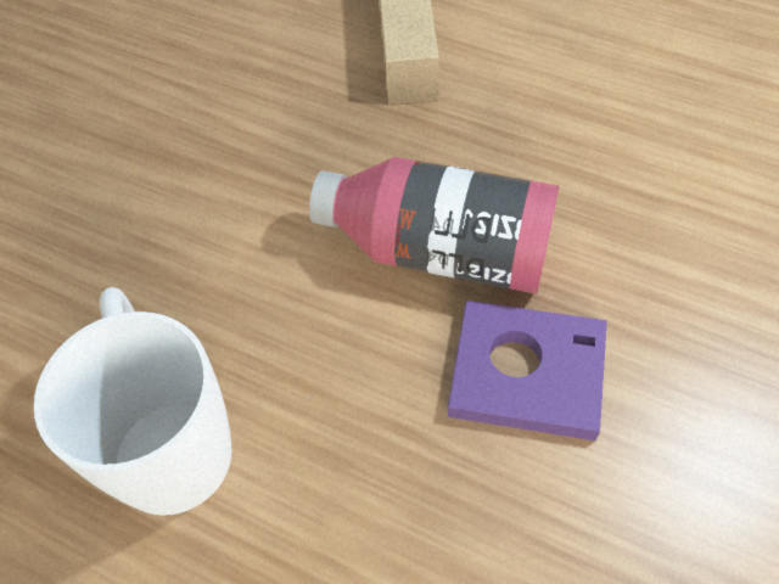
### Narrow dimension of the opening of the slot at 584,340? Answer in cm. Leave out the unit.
0.6

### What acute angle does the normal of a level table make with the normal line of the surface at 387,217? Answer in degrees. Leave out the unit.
44

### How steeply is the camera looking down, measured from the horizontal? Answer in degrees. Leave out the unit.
57

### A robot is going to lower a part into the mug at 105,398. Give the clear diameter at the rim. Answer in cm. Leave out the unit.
6.9

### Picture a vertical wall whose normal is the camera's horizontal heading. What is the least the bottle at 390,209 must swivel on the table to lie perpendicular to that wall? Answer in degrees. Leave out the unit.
71

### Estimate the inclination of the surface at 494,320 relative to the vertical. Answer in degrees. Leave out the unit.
90

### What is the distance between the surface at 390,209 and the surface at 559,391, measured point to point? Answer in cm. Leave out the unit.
12.6

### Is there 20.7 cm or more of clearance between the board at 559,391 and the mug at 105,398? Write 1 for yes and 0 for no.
0

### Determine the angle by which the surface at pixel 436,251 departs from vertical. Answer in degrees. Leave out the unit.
19

